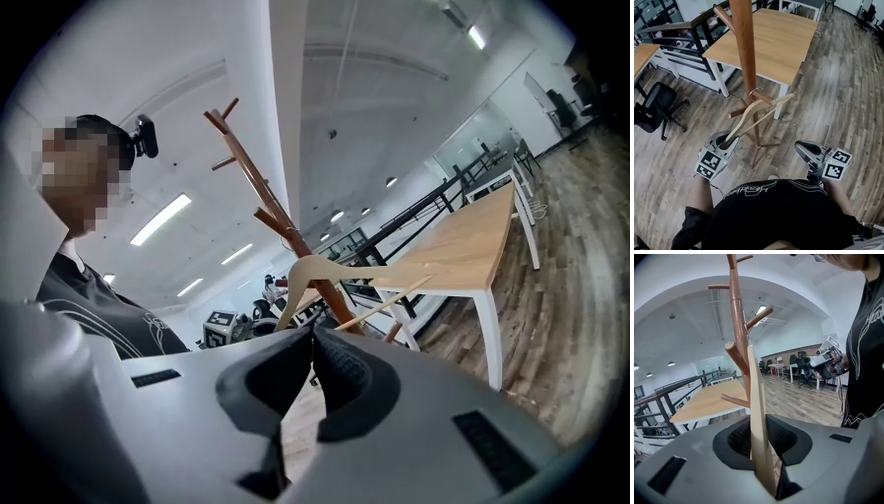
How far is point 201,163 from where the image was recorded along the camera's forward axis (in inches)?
77.56

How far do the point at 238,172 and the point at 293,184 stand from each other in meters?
1.645

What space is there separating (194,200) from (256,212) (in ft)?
11.331

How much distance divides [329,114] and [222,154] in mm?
1970

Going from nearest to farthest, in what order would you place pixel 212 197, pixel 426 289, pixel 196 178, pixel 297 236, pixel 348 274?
pixel 348 274 < pixel 297 236 < pixel 426 289 < pixel 196 178 < pixel 212 197

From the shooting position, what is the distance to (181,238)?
3.064 metres

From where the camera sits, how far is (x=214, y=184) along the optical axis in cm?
252.2

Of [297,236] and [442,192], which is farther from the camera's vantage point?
[442,192]

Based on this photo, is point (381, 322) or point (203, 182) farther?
point (203, 182)

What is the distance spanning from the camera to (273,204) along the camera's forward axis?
308 mm

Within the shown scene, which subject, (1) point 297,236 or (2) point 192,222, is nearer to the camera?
(1) point 297,236

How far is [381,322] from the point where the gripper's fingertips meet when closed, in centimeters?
183.9

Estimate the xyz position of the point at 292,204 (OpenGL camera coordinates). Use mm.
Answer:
(-374, 819, -2453)

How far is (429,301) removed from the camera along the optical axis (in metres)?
1.285

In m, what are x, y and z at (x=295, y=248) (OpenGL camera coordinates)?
(-0.039, 0.010, -0.299)

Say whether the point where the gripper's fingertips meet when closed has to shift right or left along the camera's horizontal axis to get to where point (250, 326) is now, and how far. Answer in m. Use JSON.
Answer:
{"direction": "left", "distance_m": 0.146}

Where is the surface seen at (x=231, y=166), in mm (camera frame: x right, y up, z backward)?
(-1614, 1665, -2408)

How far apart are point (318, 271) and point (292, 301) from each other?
79 millimetres

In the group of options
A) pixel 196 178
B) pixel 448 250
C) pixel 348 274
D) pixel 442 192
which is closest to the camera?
pixel 348 274

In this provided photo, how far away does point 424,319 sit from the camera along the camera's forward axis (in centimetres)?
113.5

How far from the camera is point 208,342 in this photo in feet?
0.825

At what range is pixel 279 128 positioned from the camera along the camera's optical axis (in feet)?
3.251

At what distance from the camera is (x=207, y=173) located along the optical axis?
2224 mm

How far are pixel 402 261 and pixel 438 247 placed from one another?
0.997 ft

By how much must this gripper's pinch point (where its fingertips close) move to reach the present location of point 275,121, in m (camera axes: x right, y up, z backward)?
(-0.320, 1.140, -0.863)

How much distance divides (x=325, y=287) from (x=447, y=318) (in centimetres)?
149.9

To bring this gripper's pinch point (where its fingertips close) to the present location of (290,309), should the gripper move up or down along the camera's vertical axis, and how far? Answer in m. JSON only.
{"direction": "down", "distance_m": 0.061}
